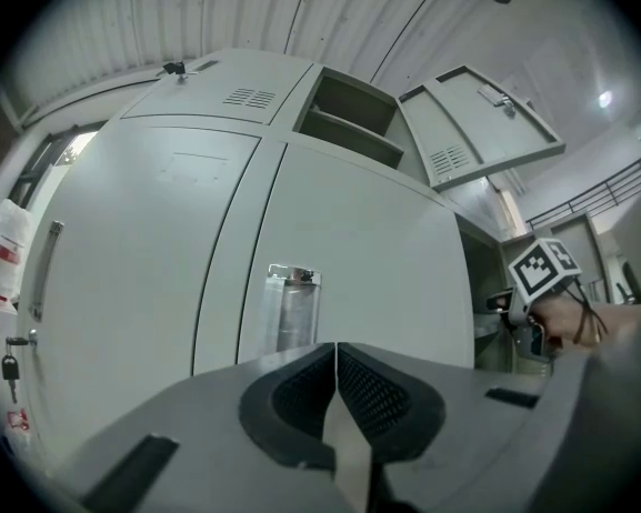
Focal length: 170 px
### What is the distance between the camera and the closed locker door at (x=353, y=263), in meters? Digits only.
0.150

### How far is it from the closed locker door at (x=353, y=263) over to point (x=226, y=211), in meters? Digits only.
0.120

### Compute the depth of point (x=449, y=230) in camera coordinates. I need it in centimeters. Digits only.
22.1

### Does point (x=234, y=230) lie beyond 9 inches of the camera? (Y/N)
N

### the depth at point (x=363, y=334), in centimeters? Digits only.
13.1

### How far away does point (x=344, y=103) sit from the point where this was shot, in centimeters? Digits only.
43.5

